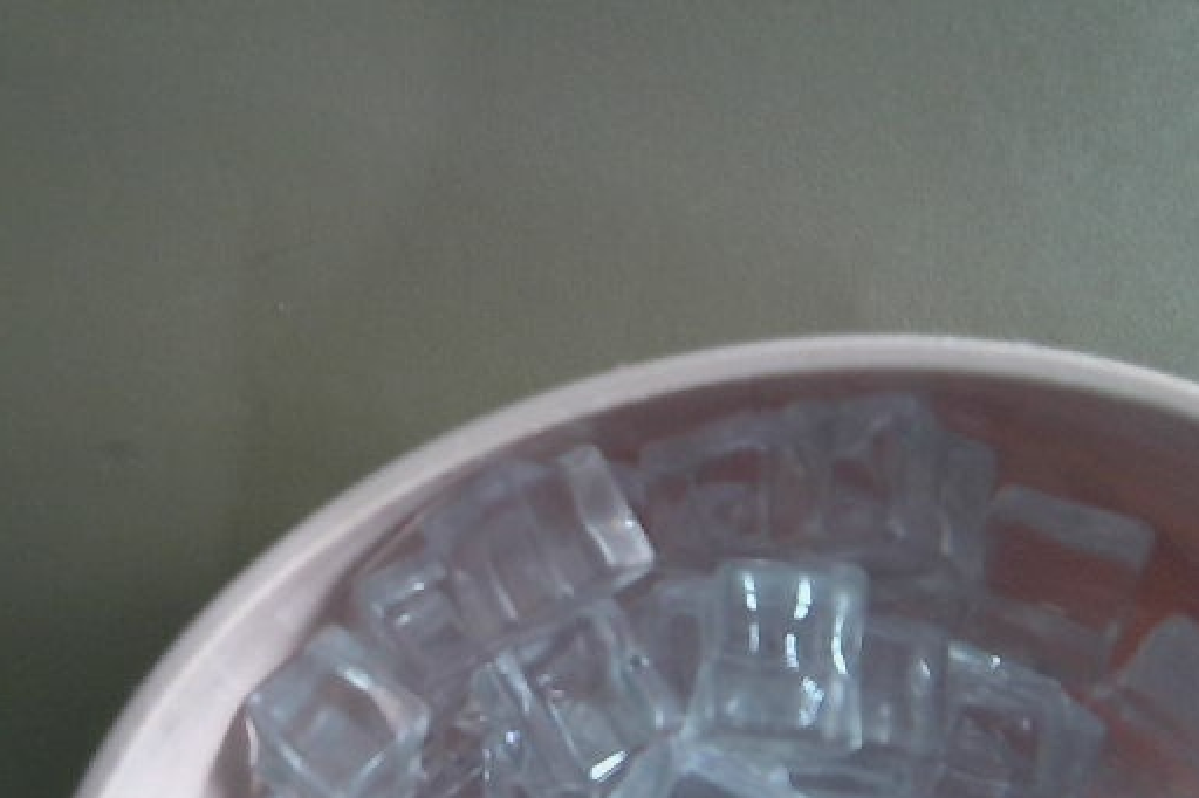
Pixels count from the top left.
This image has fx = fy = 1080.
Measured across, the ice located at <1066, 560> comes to 2.2 cm.
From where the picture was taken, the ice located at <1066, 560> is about 15.9 cm away.
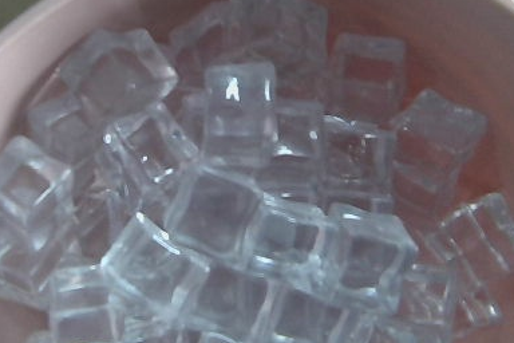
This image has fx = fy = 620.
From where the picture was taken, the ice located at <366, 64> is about 19.3 cm away.
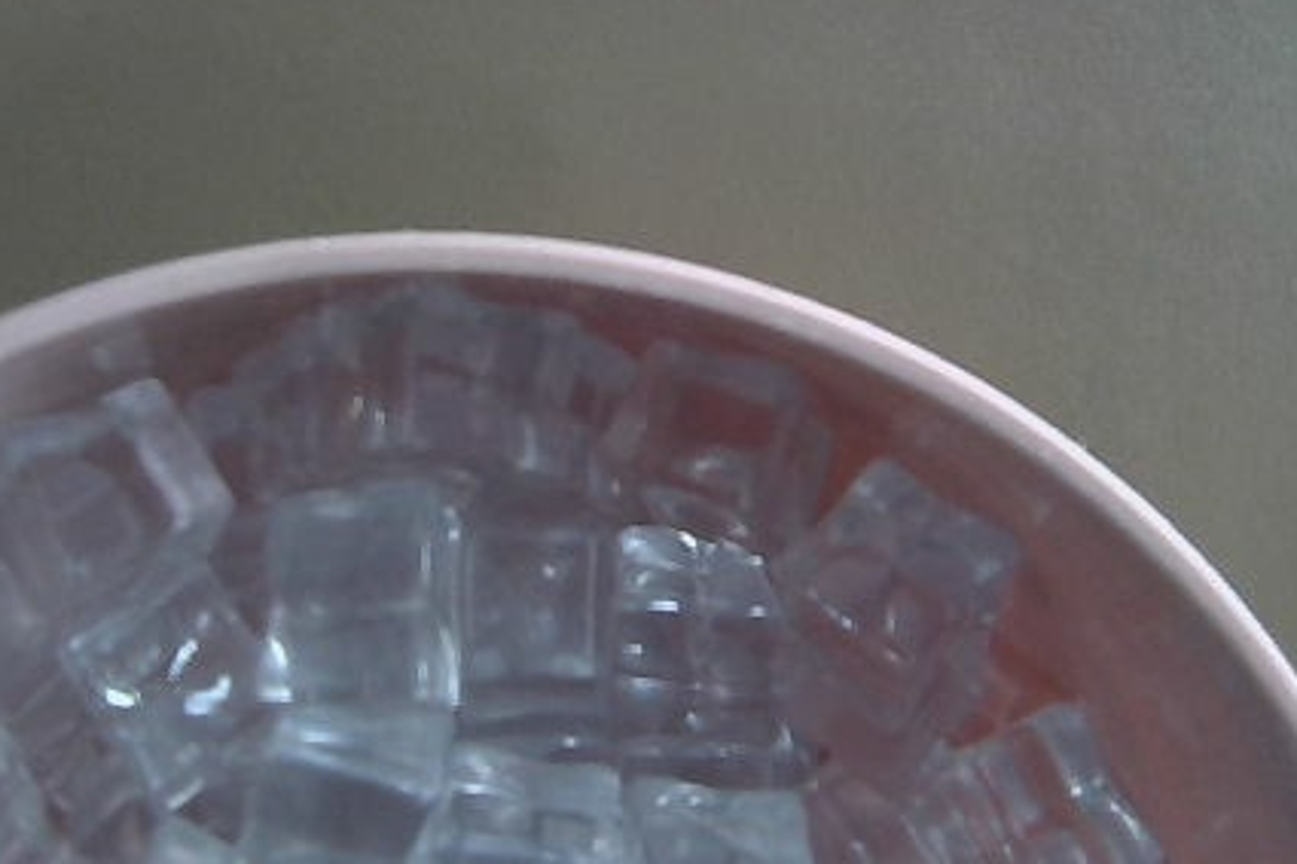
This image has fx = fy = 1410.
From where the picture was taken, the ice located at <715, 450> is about 18.0 cm away.
